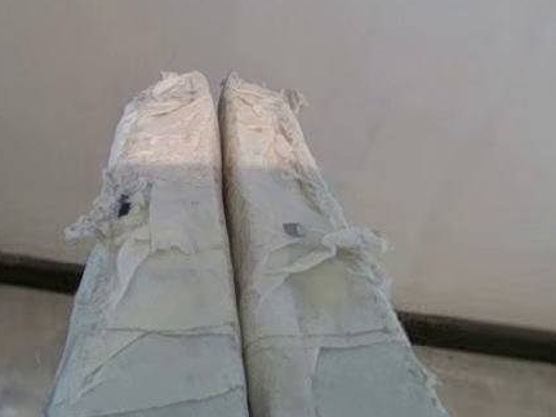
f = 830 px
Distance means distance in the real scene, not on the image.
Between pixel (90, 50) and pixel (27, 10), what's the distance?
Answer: 5 cm
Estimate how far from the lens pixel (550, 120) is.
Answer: 60 cm
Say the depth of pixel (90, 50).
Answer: 58 cm
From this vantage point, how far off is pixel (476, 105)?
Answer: 59 cm
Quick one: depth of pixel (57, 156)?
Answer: 69 cm
